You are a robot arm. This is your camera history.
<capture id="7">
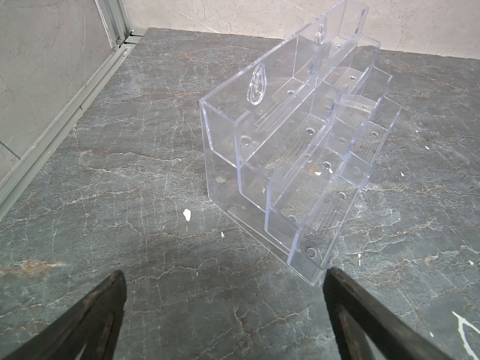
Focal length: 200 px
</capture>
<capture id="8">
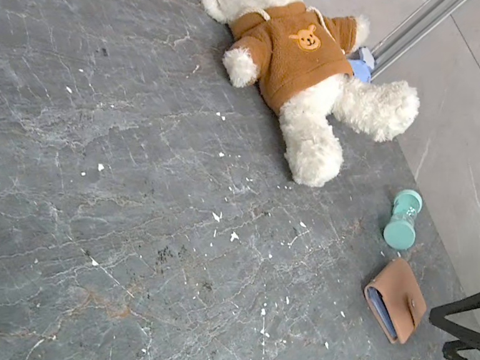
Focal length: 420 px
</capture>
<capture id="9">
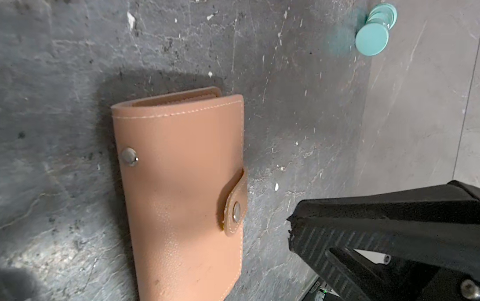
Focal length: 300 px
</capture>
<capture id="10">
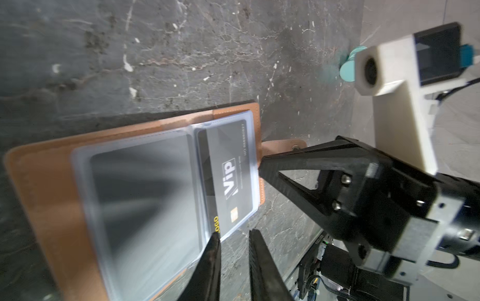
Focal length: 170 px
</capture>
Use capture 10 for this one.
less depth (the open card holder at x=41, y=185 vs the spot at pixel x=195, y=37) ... the open card holder at x=41, y=185
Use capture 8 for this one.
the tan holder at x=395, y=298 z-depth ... 19.6 inches
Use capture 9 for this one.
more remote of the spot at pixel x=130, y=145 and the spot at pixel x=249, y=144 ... the spot at pixel x=249, y=144
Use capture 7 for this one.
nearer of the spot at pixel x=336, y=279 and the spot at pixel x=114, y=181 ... the spot at pixel x=336, y=279
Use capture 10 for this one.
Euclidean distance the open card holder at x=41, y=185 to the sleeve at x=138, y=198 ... 1.5 inches
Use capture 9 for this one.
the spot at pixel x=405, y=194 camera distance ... 5.9 inches
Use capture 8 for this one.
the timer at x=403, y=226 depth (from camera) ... 22.6 inches
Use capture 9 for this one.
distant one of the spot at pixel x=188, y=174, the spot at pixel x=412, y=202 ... the spot at pixel x=412, y=202
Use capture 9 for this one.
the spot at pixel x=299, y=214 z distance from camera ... 5.5 inches
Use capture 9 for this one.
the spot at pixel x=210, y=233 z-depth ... 5.5 inches
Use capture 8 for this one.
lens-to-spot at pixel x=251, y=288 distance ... 15.3 inches
